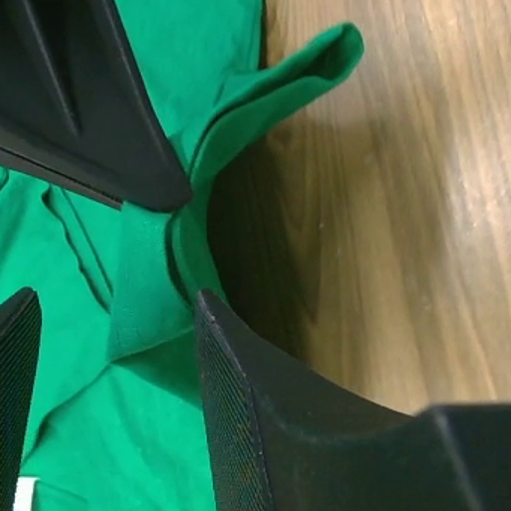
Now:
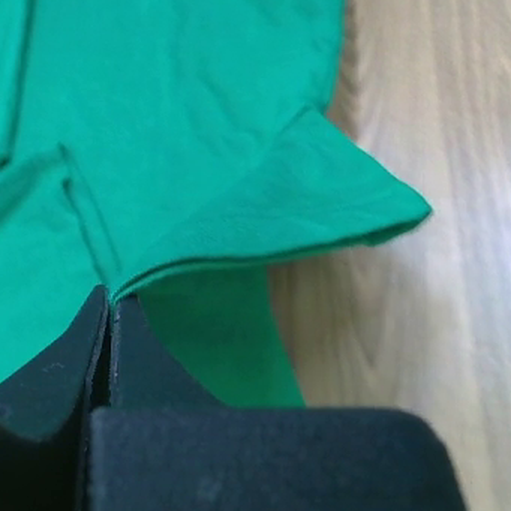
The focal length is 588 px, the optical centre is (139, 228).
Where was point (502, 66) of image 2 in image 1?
out of view
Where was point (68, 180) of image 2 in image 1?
[47, 192]
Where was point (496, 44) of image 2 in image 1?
out of view
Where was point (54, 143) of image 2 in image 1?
hidden
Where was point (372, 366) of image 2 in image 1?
[311, 324]
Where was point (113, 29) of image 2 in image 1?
hidden
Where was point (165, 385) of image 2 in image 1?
on the gripper
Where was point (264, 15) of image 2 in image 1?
out of view
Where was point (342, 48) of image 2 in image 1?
out of view
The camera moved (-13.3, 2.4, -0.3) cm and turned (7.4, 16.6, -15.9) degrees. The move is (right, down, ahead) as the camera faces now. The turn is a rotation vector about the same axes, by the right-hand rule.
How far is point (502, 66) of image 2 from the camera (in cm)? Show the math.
In image 1: out of view, so can't triangulate
Depth ~ 31.6 cm
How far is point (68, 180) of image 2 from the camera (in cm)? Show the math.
In image 1: (47, 192)
Lens distortion: small
Corrected for the turn = (47, 192) rotated by (-7.4, -16.6, 15.9) degrees = (-134, 217)
Parallax in x = -134 - 68 = -202 px
Pixels from centre = -134 - 139 = -273 px
Depth = (focal length * move right - pixels from centre * move ahead) / parallax = (588 * (-13.3) - (-273) * (-0.3)) / (-202) = (-7820.4 - 81.9) / (-202) = -7902.3 / (-202) = 39.1 cm
